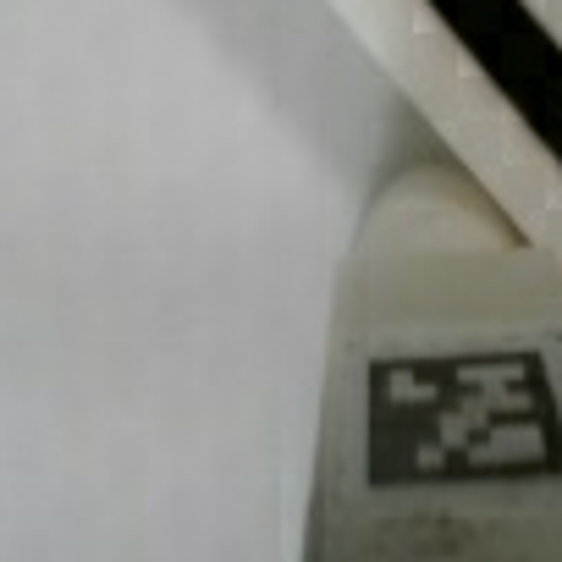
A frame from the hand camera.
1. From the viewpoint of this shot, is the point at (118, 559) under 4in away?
No.
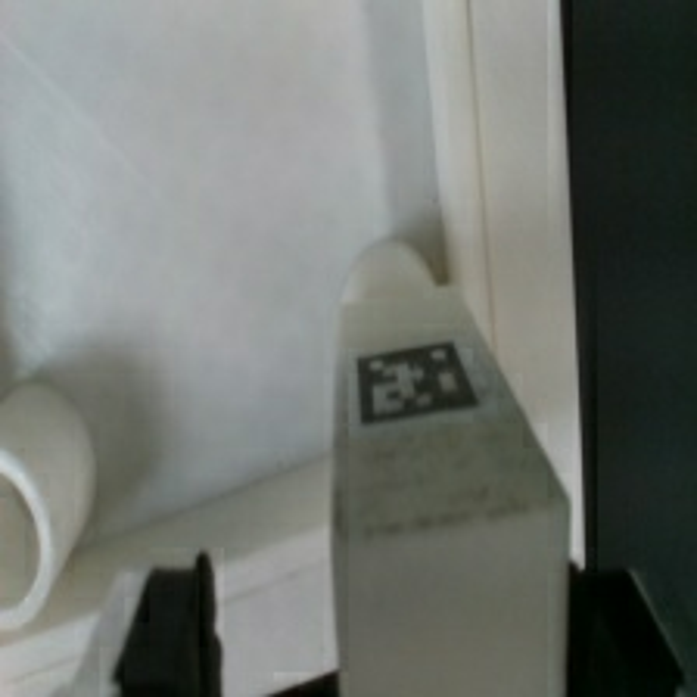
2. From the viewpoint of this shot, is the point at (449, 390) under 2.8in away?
No.
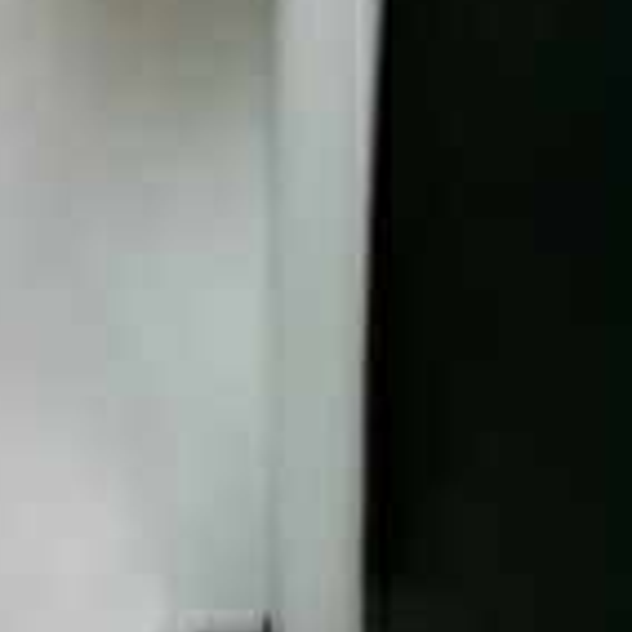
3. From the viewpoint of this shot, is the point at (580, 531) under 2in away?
No.
